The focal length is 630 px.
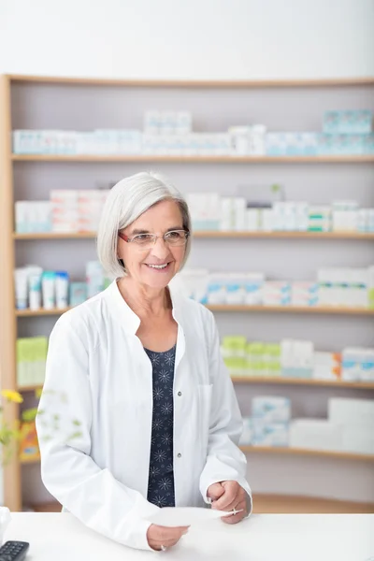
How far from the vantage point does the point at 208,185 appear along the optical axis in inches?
172

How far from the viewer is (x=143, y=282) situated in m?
1.95

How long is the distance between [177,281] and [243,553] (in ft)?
8.76

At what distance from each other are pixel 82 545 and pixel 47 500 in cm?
312

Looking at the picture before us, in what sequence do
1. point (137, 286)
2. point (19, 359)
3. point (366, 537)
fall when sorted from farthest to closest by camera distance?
point (19, 359), point (137, 286), point (366, 537)

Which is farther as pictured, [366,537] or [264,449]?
[264,449]

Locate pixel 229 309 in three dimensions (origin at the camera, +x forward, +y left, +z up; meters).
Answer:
(4.14, -0.28, -0.19)

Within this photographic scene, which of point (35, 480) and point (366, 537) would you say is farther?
point (35, 480)

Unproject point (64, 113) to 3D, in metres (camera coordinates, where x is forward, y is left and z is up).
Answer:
(4.32, 0.84, 1.14)

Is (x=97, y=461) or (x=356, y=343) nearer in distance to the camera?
(x=97, y=461)

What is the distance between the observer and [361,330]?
436cm

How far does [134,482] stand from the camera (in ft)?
6.07

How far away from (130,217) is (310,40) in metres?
3.02

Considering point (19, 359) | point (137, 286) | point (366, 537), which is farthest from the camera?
point (19, 359)

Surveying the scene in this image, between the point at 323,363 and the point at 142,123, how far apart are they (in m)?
2.04

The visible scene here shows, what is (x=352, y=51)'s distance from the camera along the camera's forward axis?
4285 millimetres

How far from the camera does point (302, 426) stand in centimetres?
414

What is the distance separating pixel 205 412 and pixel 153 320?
1.09 ft

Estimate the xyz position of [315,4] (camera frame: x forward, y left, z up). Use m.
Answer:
(4.26, -0.87, 1.87)

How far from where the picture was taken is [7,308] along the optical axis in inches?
156

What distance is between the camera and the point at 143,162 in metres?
4.33

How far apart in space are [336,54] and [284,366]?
7.00 feet

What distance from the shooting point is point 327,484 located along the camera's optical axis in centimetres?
448
